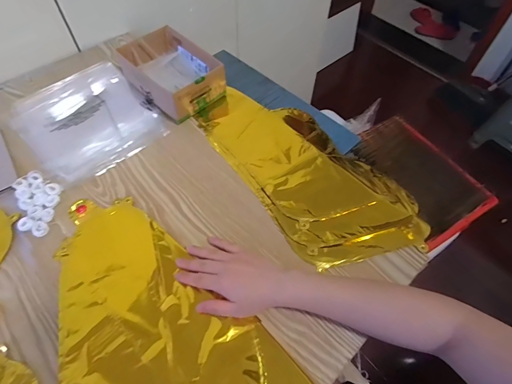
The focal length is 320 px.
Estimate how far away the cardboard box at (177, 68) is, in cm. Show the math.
Endpoints: (150, 32), (199, 111)
True size ≈ 18.1 cm
Apparent size = sqrt((199 - 150)^2 + (111 - 32)^2) = 93 px
Distance from the camera = focal length * true size / apparent size = 320 * 18.1 / 93 = 62.3 cm
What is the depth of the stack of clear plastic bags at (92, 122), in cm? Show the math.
Endpoints: (25, 172), (163, 126)
True size ≈ 27.6 cm
Apparent size = sqrt((163 - 25)^2 + (172 - 126)^2) = 145 px
Distance from the camera = focal length * true size / apparent size = 320 * 27.6 / 145 = 60.9 cm
